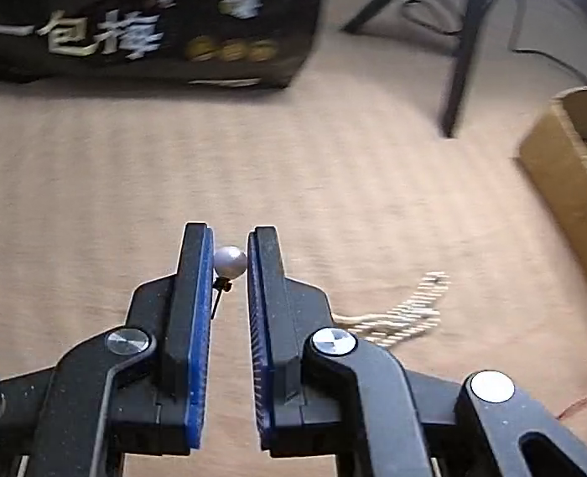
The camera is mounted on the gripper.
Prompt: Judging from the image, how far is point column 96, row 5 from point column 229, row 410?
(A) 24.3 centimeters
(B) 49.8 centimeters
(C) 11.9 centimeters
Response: A

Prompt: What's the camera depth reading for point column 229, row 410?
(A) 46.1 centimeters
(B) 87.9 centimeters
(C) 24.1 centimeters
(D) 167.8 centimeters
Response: C

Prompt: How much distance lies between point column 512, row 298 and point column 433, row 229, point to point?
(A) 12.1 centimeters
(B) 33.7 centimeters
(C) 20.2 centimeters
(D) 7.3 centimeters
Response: D

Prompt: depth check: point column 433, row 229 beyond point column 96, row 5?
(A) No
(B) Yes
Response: B

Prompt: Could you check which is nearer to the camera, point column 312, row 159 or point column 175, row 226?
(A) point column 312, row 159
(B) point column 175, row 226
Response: B

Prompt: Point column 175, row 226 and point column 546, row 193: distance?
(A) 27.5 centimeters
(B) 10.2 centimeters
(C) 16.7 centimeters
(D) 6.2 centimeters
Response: A

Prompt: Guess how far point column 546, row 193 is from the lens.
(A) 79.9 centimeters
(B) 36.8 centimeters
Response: B

